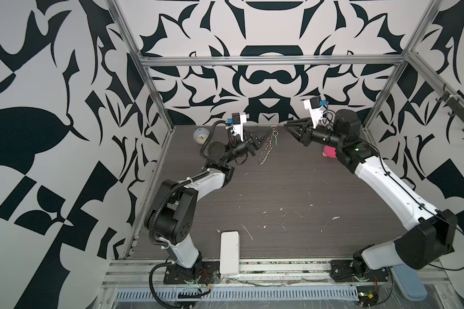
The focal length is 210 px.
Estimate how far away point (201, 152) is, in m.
0.597
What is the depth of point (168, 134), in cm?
127.6
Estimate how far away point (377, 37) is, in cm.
90.1
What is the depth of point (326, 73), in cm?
103.9
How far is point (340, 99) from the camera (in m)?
1.162
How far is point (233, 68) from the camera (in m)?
1.007
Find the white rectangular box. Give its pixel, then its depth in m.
(229, 240), 0.782 m
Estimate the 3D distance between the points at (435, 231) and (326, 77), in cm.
82.9
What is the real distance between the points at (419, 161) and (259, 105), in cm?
80.1
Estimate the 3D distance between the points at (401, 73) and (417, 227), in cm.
86.1
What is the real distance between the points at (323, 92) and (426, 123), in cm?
48.1
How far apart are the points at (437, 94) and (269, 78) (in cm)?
68.6
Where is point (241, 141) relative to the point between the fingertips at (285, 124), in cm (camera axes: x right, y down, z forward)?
-15.0, 6.1, -0.4
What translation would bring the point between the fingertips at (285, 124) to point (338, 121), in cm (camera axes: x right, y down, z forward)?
12.8, 0.8, -13.5
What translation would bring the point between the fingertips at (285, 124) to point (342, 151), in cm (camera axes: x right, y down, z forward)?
14.2, 9.1, -13.0
